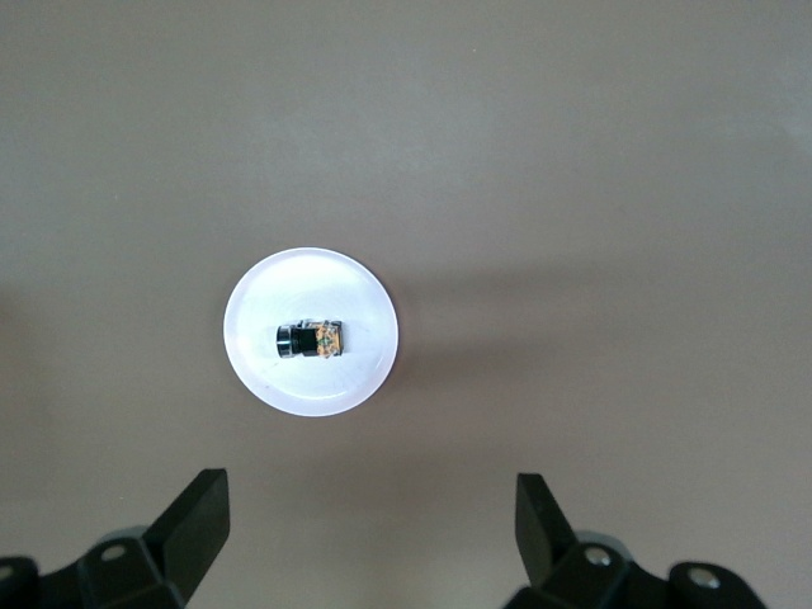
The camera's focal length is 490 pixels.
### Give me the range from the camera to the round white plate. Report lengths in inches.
20.7 in

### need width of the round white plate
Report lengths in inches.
7.3 in

